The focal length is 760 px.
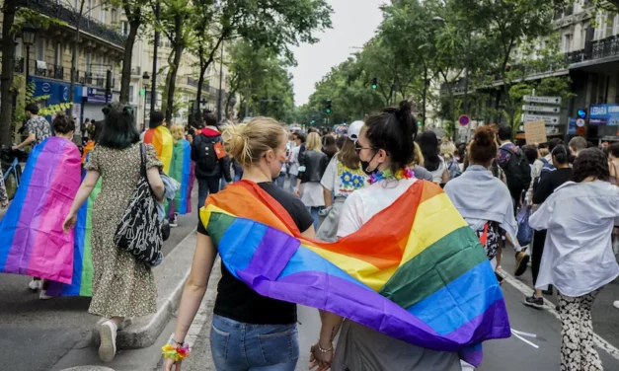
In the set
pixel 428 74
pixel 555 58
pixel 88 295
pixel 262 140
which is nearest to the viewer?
pixel 262 140

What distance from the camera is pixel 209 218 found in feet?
10.2

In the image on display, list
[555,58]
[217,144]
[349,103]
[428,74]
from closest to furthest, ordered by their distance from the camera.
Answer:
[217,144] → [555,58] → [428,74] → [349,103]

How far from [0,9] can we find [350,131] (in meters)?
10.6

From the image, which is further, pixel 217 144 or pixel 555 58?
pixel 555 58

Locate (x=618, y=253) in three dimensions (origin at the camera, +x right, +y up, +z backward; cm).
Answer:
(409, -90, -1004)

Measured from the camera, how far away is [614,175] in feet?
30.8

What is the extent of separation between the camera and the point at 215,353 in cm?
316

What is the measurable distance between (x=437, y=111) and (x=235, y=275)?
48541 millimetres

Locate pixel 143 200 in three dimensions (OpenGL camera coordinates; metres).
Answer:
(-1.23, -0.11, -5.62)

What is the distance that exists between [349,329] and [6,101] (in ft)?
42.3

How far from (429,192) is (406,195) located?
99mm

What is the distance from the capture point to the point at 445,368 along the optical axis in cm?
292

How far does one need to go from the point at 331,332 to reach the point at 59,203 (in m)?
4.60

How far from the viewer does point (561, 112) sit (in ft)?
137

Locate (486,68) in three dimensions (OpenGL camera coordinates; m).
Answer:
(8.28, 5.48, -35.53)

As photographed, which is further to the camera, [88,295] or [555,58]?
[555,58]

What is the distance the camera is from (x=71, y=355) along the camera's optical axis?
221 inches

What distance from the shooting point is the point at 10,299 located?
23.6ft

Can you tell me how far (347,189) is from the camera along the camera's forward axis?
8109 mm

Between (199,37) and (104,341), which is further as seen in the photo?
(199,37)

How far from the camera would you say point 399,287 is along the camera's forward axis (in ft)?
9.45

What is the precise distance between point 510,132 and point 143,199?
6707 mm
